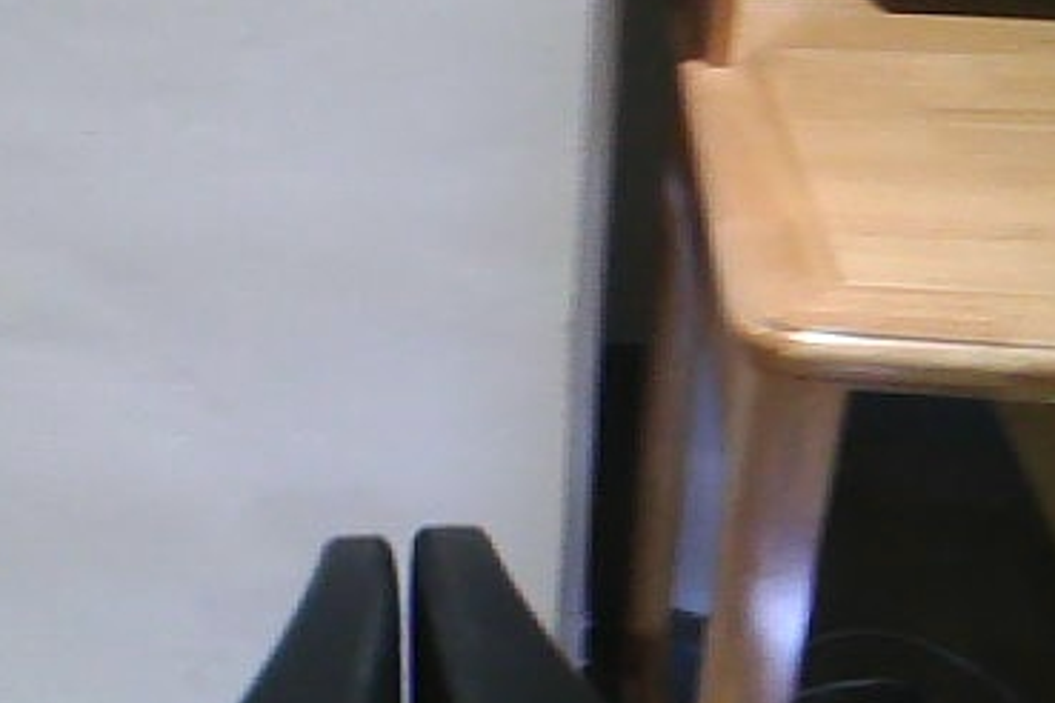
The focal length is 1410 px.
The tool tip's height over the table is 207 millimetres.
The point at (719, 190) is 0 millimetres above the table.
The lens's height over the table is 291 millimetres.
